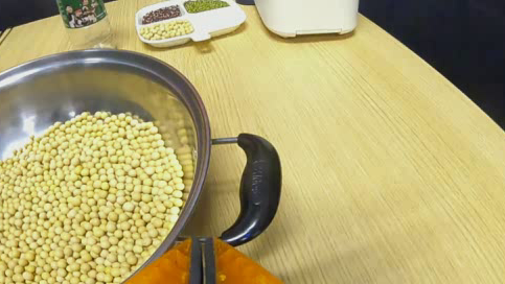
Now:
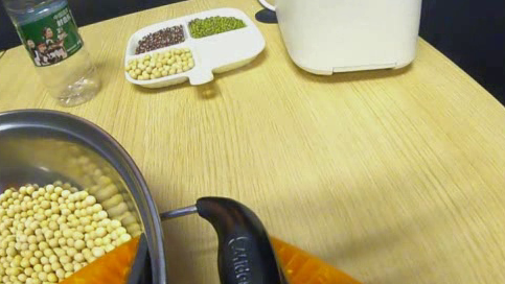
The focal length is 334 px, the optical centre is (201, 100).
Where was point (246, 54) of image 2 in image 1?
[232, 24]
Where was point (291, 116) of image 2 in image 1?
[267, 63]
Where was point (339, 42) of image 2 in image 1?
[301, 14]
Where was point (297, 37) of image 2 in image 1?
[270, 11]
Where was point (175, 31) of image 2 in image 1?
[172, 9]
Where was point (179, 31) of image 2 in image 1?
[176, 9]
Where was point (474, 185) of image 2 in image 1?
[400, 103]
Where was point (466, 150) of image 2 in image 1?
[394, 84]
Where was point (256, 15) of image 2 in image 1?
out of view
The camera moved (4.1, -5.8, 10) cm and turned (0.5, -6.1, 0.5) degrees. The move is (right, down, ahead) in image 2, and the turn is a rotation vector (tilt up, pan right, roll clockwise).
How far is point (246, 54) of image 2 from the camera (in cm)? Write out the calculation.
In image 1: (232, 24)
Lens distortion: too large to triangulate
Depth: about 31.4 cm
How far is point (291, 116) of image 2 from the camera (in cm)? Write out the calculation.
In image 1: (267, 63)
Lens distortion: too large to triangulate
Depth: about 25.3 cm
